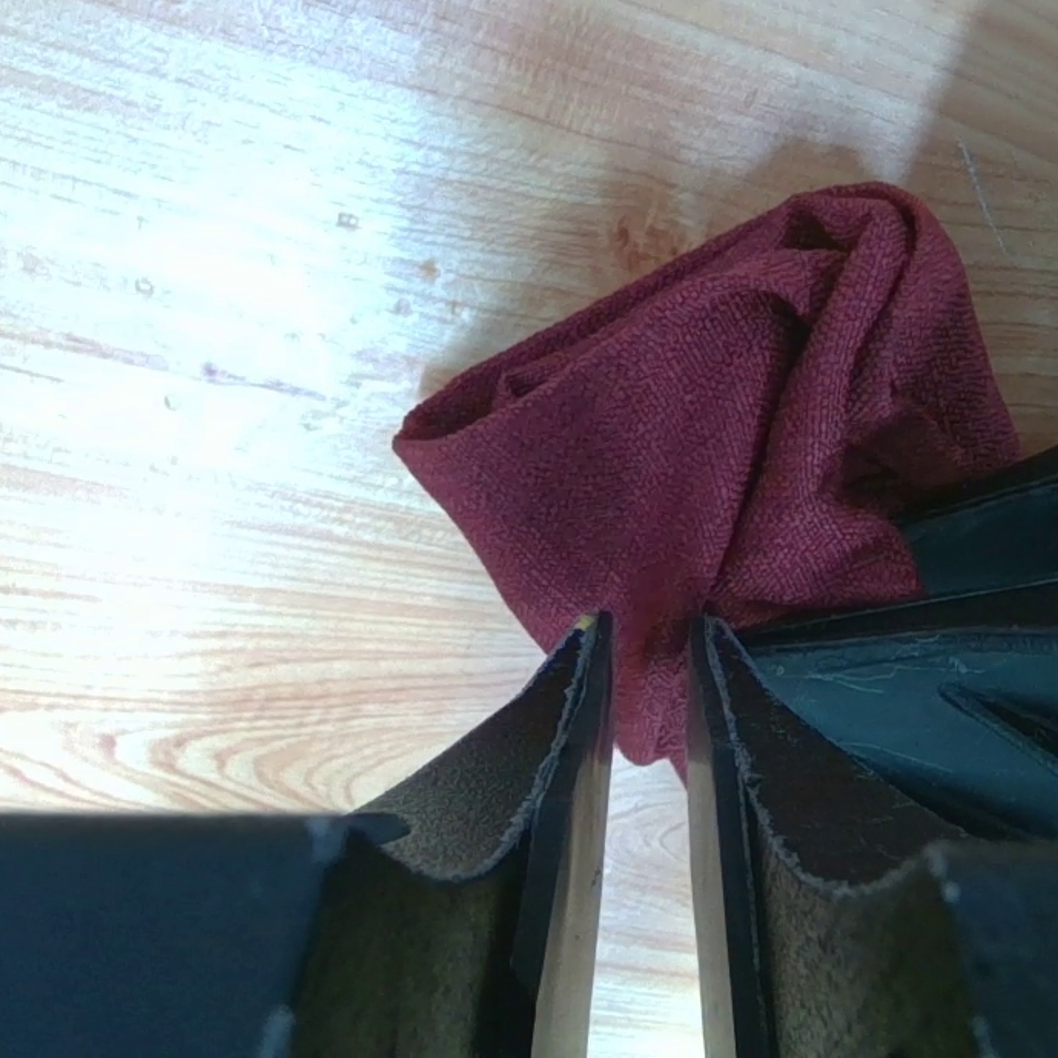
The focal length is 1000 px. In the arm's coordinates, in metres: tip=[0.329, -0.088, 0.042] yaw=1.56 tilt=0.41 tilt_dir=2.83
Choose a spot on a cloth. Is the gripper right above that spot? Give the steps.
Cloth: at (673, 456)
Going straight down, the gripper lands at: (650, 637)
Gap right in the image: about 0.004 m
Gap up in the image: about 0.027 m
Image right, in the arm's axes = (cos(yaw), sin(yaw)) = (cos(1.56), sin(1.56)) = (0.011, 1.000)
Image up, in the arm's axes = (-sin(yaw), cos(yaw)) = (-1.000, 0.011)
Move = gap right * image right + gap up * image up = 0.004 * (0.011, 1.000) + 0.027 * (-1.000, 0.011) = (-0.027, 0.004) m
Goal = tip + move = (0.329, -0.088) + (-0.027, 0.004) = (0.302, -0.084) m
Distance to move = sqrt((-0.027)^2 + 0.004^2) = 0.027 m
Lined up (within 0.02 m)? 0.027 >= 0.02, so no
